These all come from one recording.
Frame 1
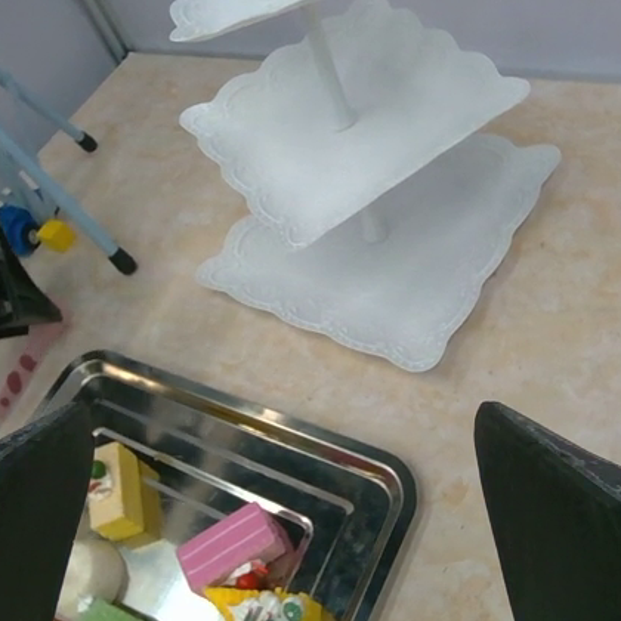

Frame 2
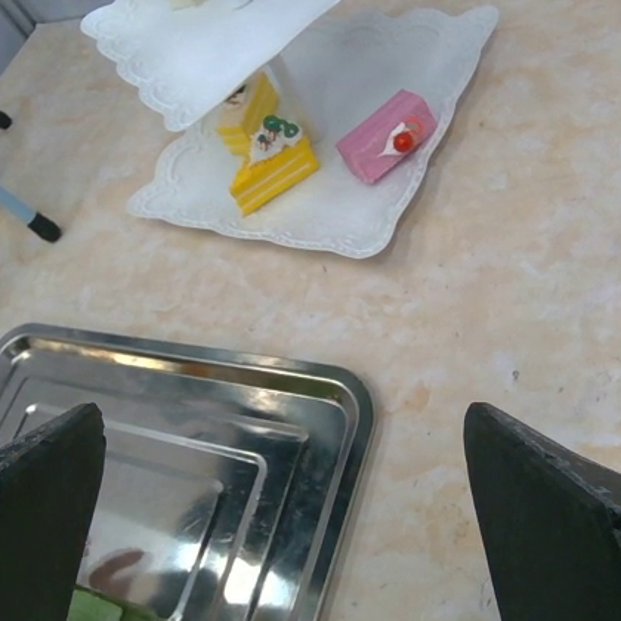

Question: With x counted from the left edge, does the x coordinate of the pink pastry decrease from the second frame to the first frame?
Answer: yes

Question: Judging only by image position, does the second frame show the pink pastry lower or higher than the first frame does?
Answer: higher

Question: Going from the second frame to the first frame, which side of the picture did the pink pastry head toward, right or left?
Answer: left

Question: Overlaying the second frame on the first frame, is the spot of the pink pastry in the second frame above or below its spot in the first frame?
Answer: above

